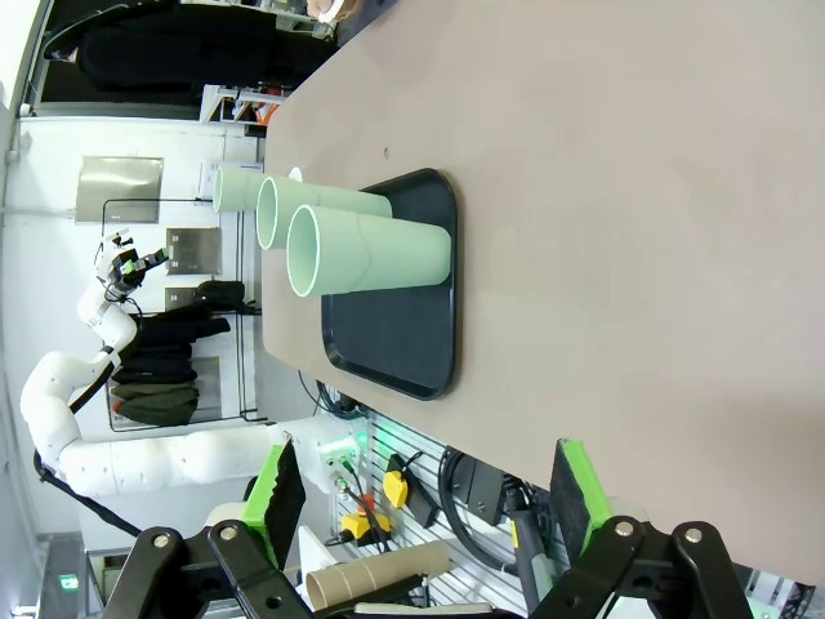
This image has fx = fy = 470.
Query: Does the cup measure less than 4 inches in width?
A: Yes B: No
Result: A
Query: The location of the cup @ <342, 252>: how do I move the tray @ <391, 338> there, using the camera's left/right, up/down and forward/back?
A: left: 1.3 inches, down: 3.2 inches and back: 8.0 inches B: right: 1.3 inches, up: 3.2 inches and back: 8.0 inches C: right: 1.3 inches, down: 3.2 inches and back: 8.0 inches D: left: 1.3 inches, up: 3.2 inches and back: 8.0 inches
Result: D
